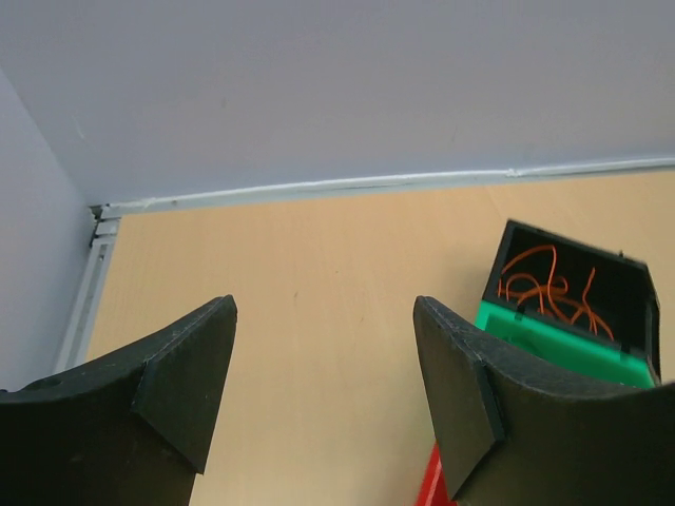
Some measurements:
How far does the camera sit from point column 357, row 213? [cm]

55.5 centimeters

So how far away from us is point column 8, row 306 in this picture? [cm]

39.2 centimeters

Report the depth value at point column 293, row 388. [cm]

40.1 centimeters

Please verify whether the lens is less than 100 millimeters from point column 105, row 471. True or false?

true

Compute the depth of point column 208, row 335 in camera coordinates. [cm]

11.9 centimeters

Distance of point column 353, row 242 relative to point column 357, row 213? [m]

0.053 meters

